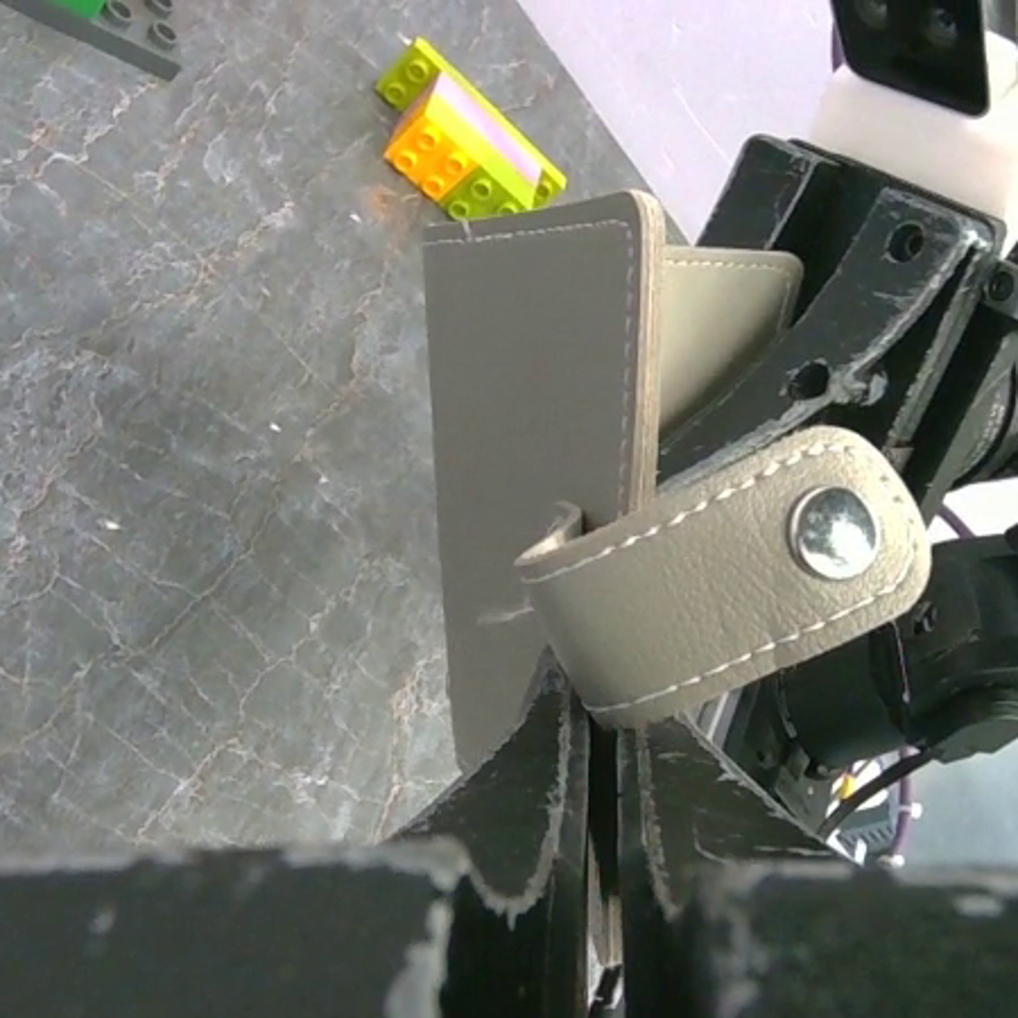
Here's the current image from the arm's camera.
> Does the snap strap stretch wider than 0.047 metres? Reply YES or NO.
NO.
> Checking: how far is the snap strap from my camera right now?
0.102 metres.
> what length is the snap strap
0.041 metres.
